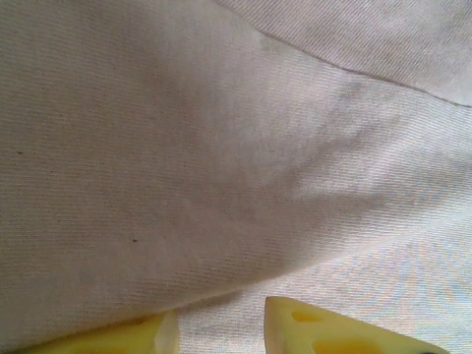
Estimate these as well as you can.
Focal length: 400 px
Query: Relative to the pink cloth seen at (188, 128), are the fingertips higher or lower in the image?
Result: Lower.
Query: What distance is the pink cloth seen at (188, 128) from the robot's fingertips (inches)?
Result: Approx. 1.8 in.
